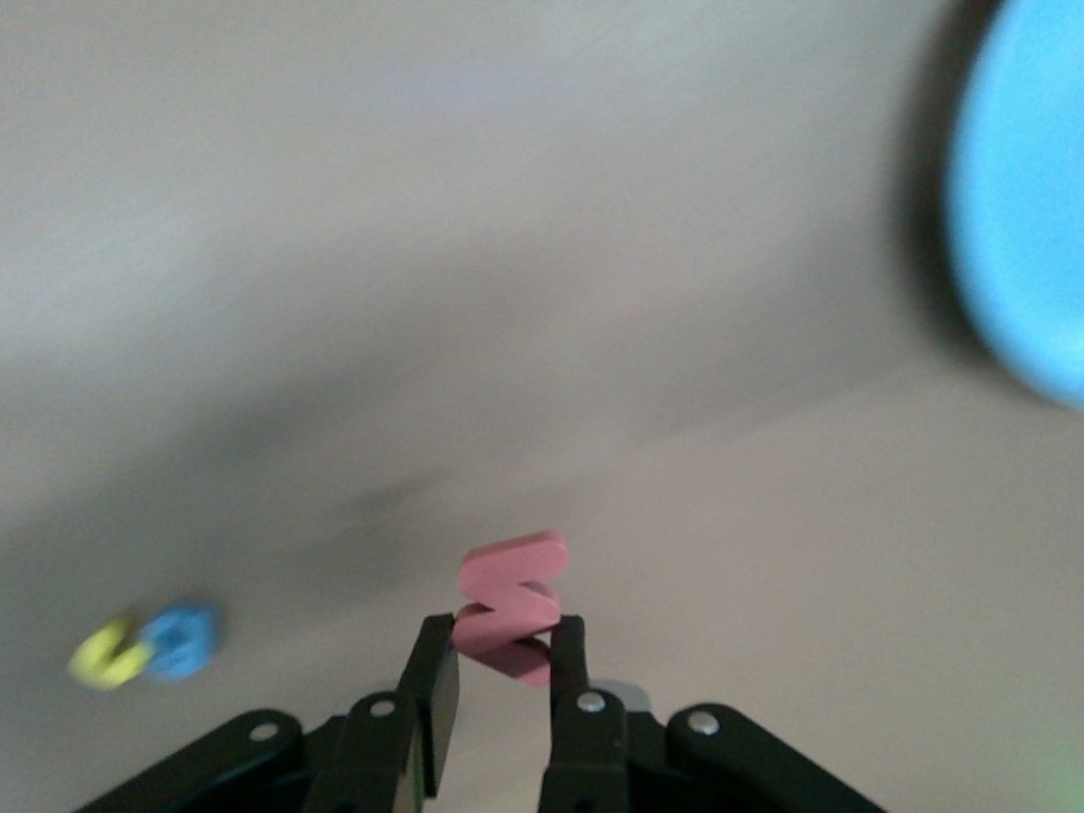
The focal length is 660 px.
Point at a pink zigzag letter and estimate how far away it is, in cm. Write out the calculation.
Pixel: (517, 608)
Edges: (475, 600), (559, 610)
Size in pixels = √((559 − 475)² + (610 − 600)²) = 85 px
Actual size ≈ 2.0 cm
Depth = focal length × actual size / size in pixels = 660 × 2.0 / 85 = 15.5 cm
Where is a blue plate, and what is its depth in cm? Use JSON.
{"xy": [1018, 143], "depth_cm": 22.2}
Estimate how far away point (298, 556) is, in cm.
27.4
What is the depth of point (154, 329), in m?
0.236
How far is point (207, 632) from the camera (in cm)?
28.5
